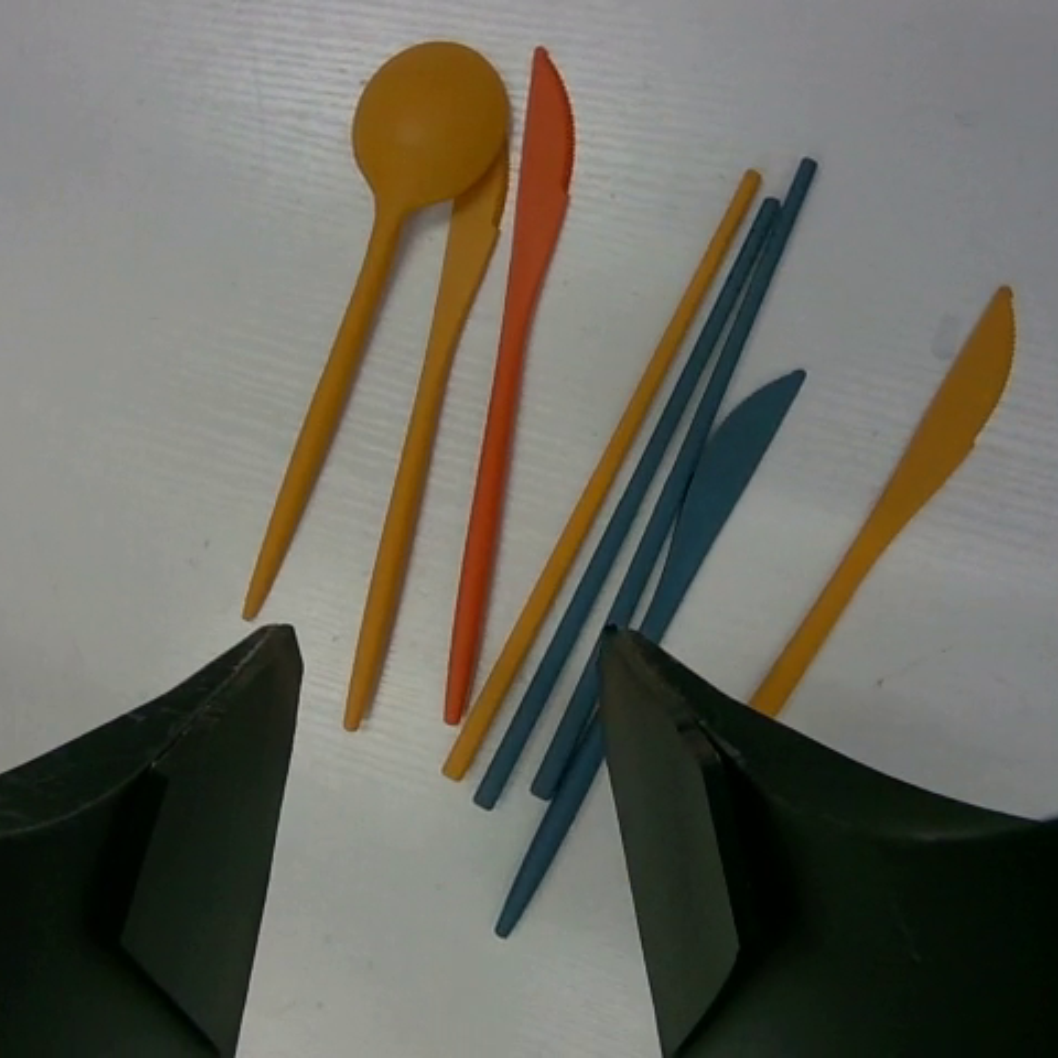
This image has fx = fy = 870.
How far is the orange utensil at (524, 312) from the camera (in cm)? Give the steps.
Actual span ≈ 16.8 cm
Endpoints: (473, 678), (558, 74)
Apparent span = √((558 - 473)² + (678 - 74)²) = 610 px
Depth = focal length · actual span / apparent span = 870 · 16.8 / 610 = 24.0 cm
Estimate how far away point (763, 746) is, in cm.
8.9
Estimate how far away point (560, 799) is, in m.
0.256
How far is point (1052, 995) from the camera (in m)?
0.041
